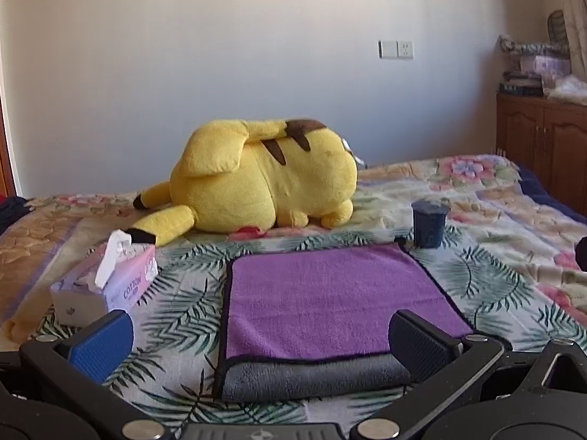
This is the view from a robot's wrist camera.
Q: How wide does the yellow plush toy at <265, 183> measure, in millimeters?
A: Roughly 221 millimeters
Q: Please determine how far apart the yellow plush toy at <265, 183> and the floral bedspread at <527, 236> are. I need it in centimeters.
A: Roughly 53.2 centimeters
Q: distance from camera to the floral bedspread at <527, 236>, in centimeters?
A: Roughly 65.1 centimeters
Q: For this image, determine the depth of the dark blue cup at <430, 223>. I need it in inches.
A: Roughly 23.5 inches
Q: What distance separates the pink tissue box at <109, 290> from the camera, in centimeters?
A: Roughly 43.0 centimeters
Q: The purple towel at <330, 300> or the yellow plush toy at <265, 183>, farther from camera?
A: The yellow plush toy
